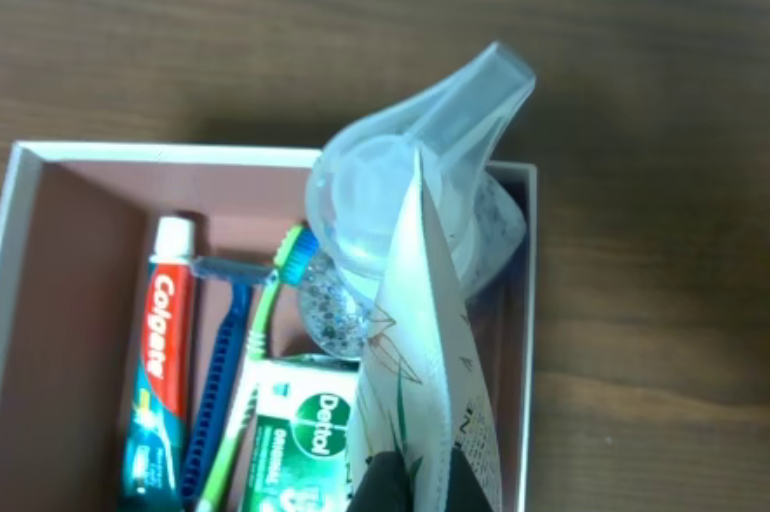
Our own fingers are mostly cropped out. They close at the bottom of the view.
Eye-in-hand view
fingers closest to the toothbrush located at <243, 404> or the green Dettol soap packet located at <297, 483> = green Dettol soap packet
